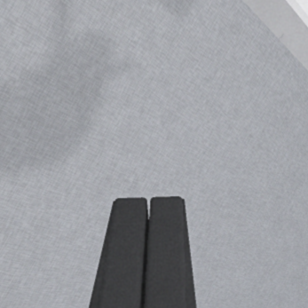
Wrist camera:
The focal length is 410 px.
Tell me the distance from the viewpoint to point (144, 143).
About 1.046 m.
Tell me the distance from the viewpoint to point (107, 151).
About 0.999 m.
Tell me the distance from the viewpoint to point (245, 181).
About 1.291 m.
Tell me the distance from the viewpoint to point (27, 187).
About 0.925 m.
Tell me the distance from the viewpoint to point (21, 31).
About 0.818 m.
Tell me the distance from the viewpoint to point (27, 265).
About 0.987 m.
